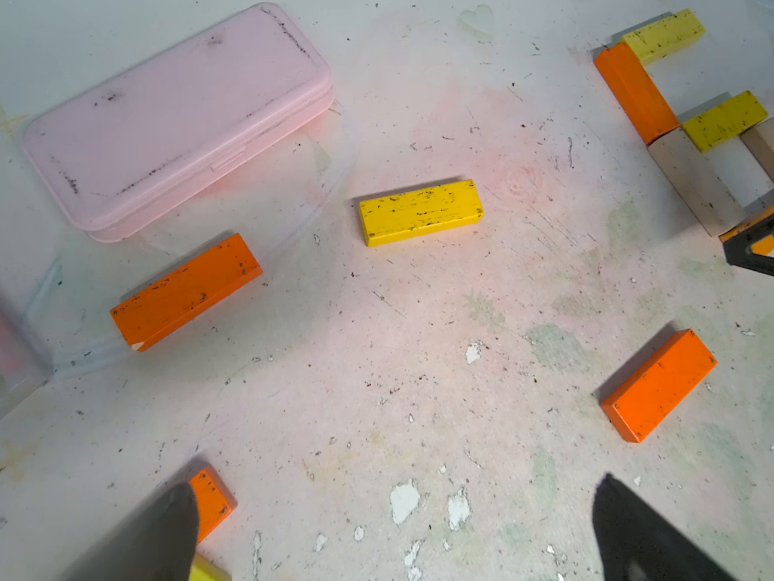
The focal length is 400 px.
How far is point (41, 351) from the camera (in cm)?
24.9
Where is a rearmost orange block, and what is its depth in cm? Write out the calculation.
Position in the image: (649, 112)
Edges: (608, 48), (663, 134)
Apparent size = √((663 - 608)² + (134 - 48)²) = 102 px
Physical size ≈ 8.6 cm
Depth = focal length × physical size / apparent size = 400 × 8.6 / 102 = 33.7 cm
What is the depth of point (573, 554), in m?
0.256
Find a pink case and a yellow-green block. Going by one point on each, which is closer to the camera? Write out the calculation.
Pink case: at (126, 150), depth ≈ 26.1 cm
Yellow-green block: at (433, 209), depth ≈ 29.4 cm
Compare the depths: 26.1 < 29.4
Answer: pink case
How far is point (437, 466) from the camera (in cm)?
26.0
